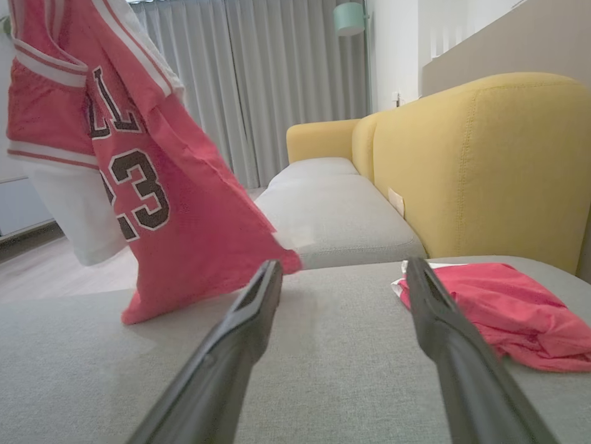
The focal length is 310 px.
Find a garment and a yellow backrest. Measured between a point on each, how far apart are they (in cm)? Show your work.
Garment: pixel (140, 180), depth ≈ 31.3 cm
Yellow backrest: pixel (484, 162), depth ≈ 58.8 cm
Gap in the image plane ≈ 49.1 cm
Depth gap = 58.8 - 31.3 = 27.5 cm
Total distance = sqrt(gap in the image plane^2 + depth gap^2) = sqrt(49.1^2 + 27.5^2) = 56.3 cm
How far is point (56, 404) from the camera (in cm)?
26.9
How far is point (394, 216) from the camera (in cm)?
88.6
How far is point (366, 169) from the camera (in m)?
1.83
